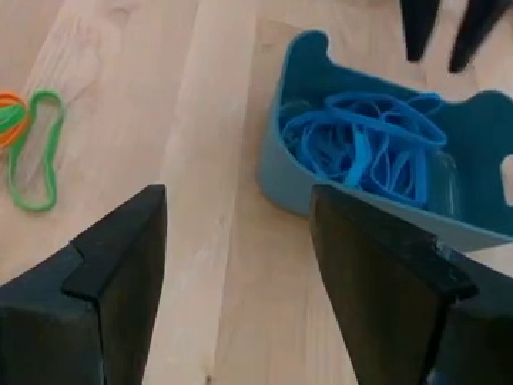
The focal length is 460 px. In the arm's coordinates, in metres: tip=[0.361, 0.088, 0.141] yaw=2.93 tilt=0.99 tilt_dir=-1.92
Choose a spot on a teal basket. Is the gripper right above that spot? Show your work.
Teal basket: at (482, 140)
Spot straight below the gripper: (162, 341)
Offset right in the picture ~ 0.194 m
Offset up in the picture ~ 0.118 m
Picture right, in the arm's axes = (cos(yaw), sin(yaw)) = (cos(2.93), sin(2.93)) = (-0.978, 0.210)
Picture up, in the arm's axes = (-sin(yaw), cos(yaw)) = (-0.210, -0.978)
Move = offset right * picture right + offset up * picture up = 0.194 * (-0.978, 0.210) + 0.118 * (-0.210, -0.978) = (-0.215, -0.075) m
New position = tip + move = (0.361, 0.088) + (-0.215, -0.075) = (0.146, 0.013) m
Distance to move = sqrt((-0.215)**2 + (-0.075)**2) = 0.228 m
Lined up (within 0.02 m)? 0.228 >= 0.02, so no
